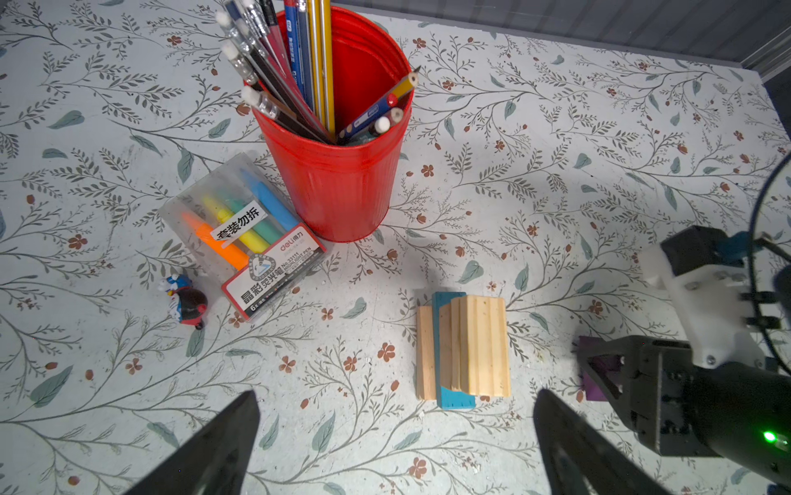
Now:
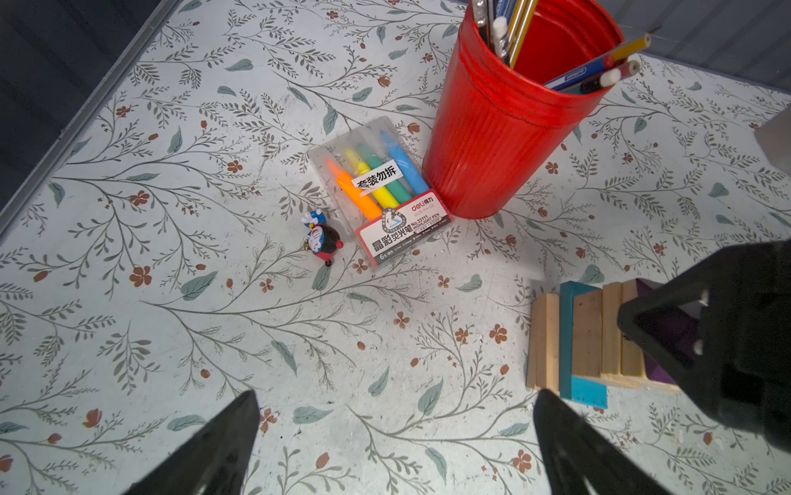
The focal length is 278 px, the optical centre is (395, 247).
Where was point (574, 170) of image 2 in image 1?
[449, 168]
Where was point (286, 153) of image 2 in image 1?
[139, 213]
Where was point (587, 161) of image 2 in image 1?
[461, 156]
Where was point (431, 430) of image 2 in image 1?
[327, 465]
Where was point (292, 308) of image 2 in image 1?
[166, 383]
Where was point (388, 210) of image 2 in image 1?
[255, 257]
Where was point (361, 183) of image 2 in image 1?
[221, 234]
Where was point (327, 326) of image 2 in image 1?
[208, 392]
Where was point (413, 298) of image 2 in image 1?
[297, 338]
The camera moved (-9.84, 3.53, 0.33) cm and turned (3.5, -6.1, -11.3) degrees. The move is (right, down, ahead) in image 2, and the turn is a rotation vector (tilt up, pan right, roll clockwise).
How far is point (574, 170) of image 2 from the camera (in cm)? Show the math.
Match in image 1: (449, 168)
Lens distortion: small
Without the rotation = (449, 168) rotated by (-3.5, 6.1, 11.3) degrees = (492, 199)
Parallax in x = 492 - 574 = -82 px
Pixels from centre = 492 - 395 = 97 px
Depth = (focal length · move right - pixels from centre · move ahead) / parallax = (278 · (-9.84) - 97 · 0.33) / (-82) = (-2735.52 - 32.01) / (-82) = -2767.53 / (-82) = 33.8 cm
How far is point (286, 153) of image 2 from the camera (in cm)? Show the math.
Match in image 1: (139, 213)
Lens distortion: small
Without the rotation = (139, 213) rotated by (-3.5, 6.1, 11.3) degrees = (200, 190)
Parallax in x = 200 - 286 = -86 px
Pixels from centre = 200 - 395 = -195 px
Depth = (focal length · move right - pixels from centre · move ahead) / parallax = (278 · (-9.84) - (-195) · 0.33) / (-86) = (-2735.52 - (-64.35)) / (-86) = -2671.17 / (-86) = 31.1 cm
